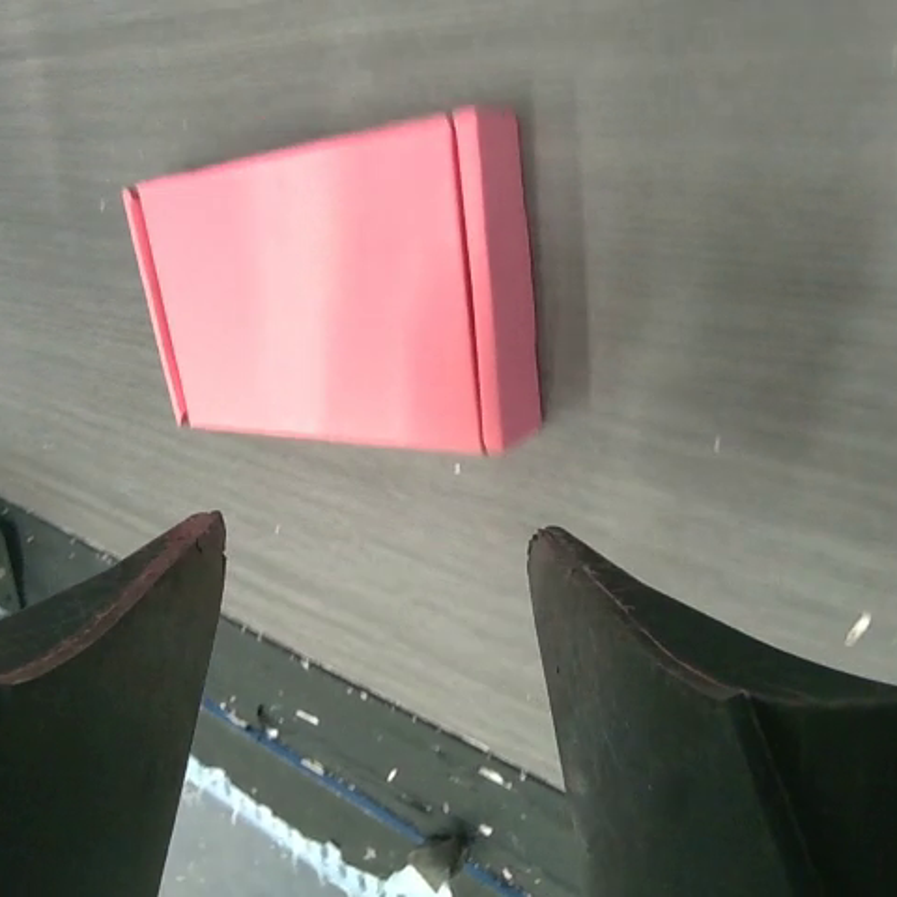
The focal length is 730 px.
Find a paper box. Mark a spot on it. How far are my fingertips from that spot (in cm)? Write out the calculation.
Where the fingertips would meet: at (374, 536), depth ≈ 14.9 cm
Paper box: at (341, 298), depth ≈ 19.5 cm
Forward = object depth - fingertip depth = 19.5 - 14.9 = 4.6 cm
Right of the fingertips ≈ -1.0 cm
Down from the fingertips ≈ -5.8 cm
Straight-line distance = √(forward² + right² + down²) = √(4.6² + (-1.0)² + (-5.8)²) = 7.5 cm
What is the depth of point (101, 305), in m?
0.305
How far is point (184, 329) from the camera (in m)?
0.239
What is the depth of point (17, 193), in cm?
31.3
